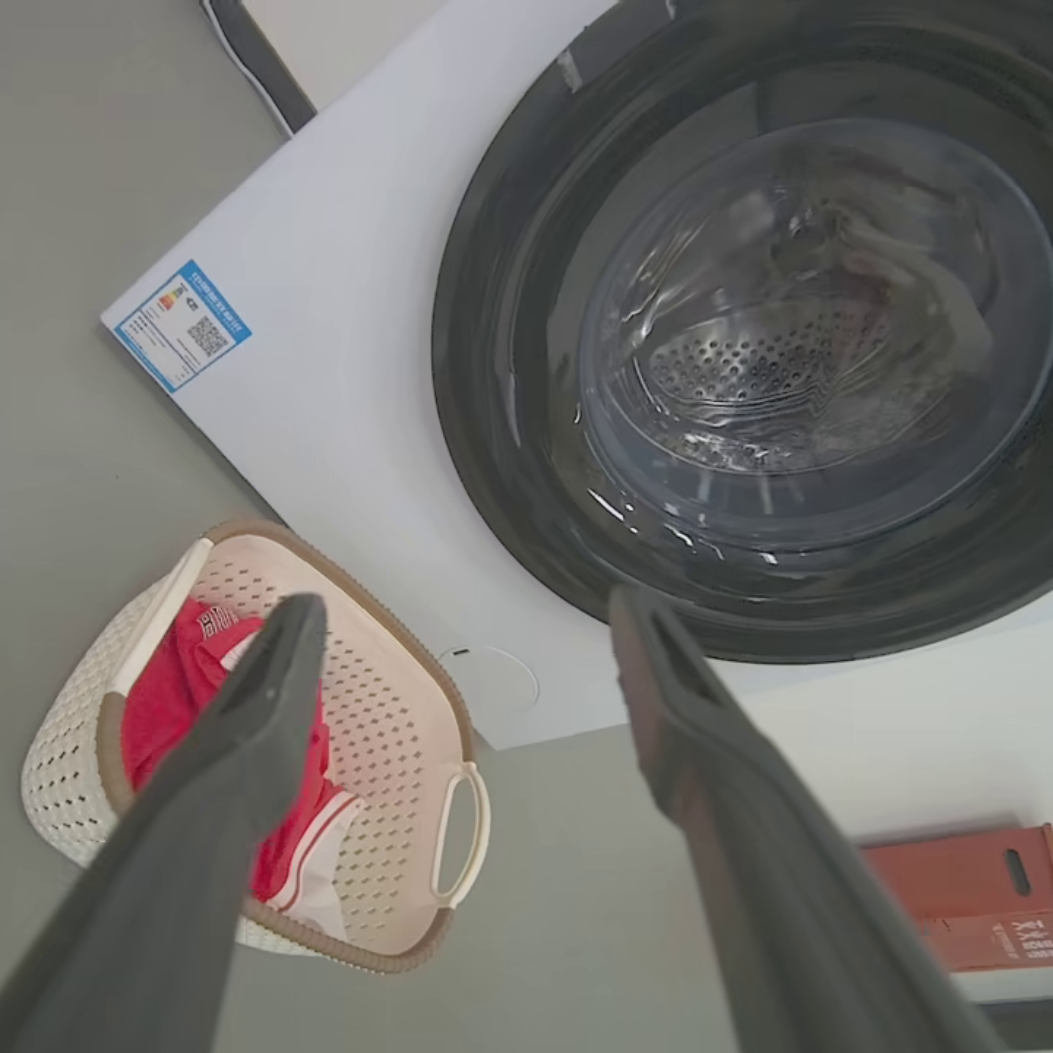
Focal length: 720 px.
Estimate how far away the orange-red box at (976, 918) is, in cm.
148.6
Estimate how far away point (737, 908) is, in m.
0.066
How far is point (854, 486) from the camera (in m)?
0.543
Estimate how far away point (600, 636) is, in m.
0.672
